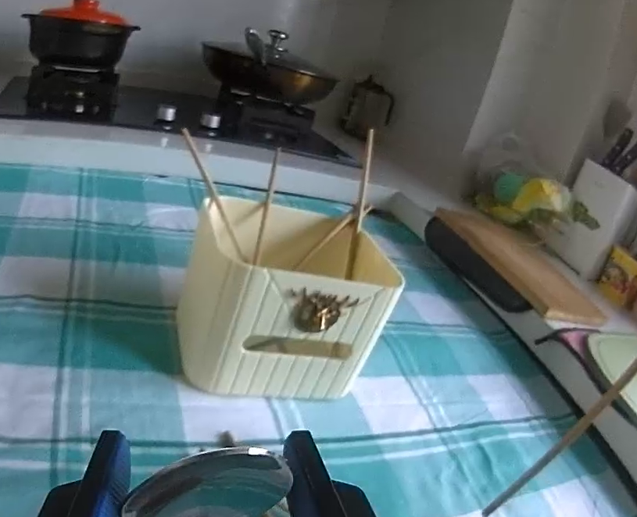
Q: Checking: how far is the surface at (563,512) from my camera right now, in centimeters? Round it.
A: roughly 40 centimeters
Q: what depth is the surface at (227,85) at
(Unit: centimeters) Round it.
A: roughly 100 centimeters
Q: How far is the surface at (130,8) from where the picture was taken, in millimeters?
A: roughly 1063 millimeters
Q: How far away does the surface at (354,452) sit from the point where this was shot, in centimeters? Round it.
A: roughly 38 centimeters
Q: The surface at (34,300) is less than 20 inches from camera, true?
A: yep
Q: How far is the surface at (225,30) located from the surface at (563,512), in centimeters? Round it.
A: roughly 128 centimeters
